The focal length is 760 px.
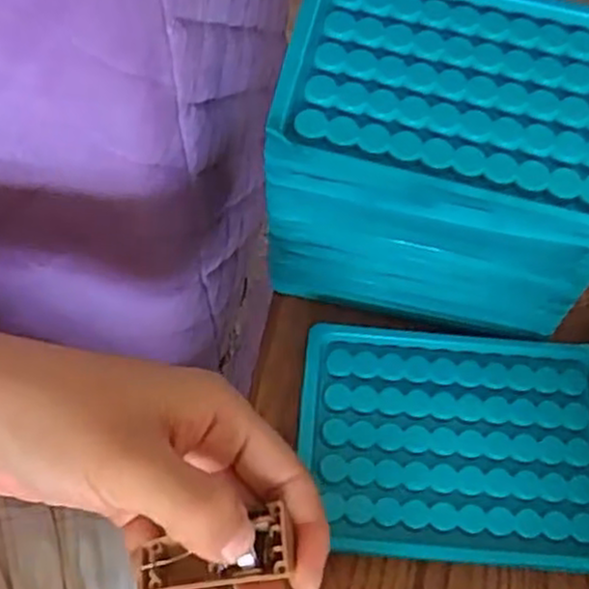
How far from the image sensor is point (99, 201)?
302 millimetres

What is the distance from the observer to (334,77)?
27.9 cm

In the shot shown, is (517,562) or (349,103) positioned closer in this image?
(349,103)

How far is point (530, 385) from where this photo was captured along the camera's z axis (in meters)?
0.334

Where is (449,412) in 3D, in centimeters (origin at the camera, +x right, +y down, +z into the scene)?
(6.7, 5.1, 32.8)

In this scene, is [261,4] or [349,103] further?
[261,4]

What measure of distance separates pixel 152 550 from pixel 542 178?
0.181 m

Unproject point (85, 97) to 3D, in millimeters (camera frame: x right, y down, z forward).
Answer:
(-72, -68, 264)

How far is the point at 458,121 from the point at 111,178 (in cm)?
13.2

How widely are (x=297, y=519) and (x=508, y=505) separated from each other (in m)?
0.117

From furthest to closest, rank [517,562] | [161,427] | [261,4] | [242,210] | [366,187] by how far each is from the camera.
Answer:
[242,210] > [261,4] > [517,562] > [366,187] > [161,427]

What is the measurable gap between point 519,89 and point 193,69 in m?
0.121

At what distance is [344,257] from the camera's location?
12.76 inches

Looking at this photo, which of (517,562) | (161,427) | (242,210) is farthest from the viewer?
(242,210)

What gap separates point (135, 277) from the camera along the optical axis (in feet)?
1.116

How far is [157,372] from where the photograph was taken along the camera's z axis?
9.60 inches

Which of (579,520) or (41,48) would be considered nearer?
(41,48)

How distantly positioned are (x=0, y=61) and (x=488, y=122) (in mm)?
168

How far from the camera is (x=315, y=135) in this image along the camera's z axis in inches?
10.65

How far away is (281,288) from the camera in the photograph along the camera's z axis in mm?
358

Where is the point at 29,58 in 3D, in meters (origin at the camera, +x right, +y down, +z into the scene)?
(-0.086, -0.077, 0.252)

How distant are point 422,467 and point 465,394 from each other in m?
0.038

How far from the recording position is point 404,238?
0.975ft
